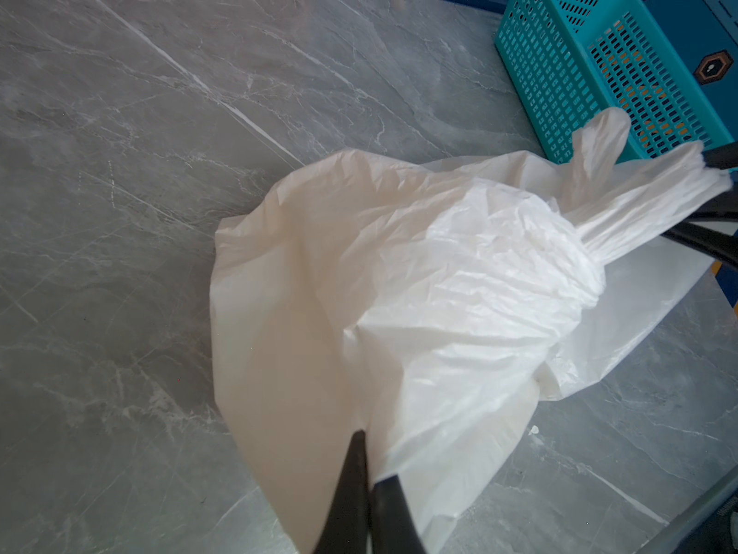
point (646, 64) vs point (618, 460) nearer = point (618, 460)
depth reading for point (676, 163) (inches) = 5.4
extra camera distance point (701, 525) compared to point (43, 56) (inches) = 3.0
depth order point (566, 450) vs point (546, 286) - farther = point (566, 450)
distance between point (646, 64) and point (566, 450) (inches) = 22.6
